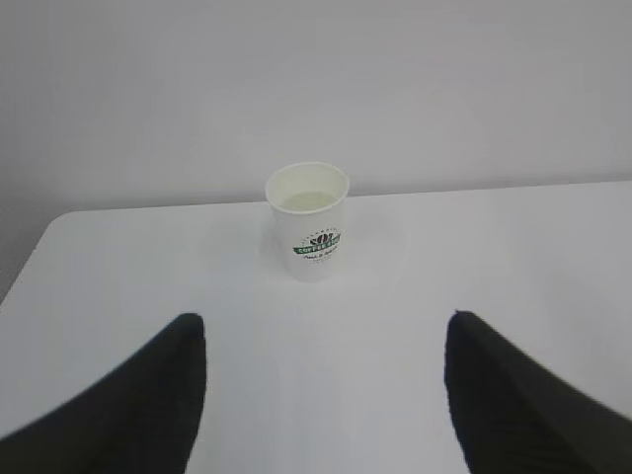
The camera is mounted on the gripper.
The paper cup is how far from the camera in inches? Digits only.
21
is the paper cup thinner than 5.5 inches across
Yes
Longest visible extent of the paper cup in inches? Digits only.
5
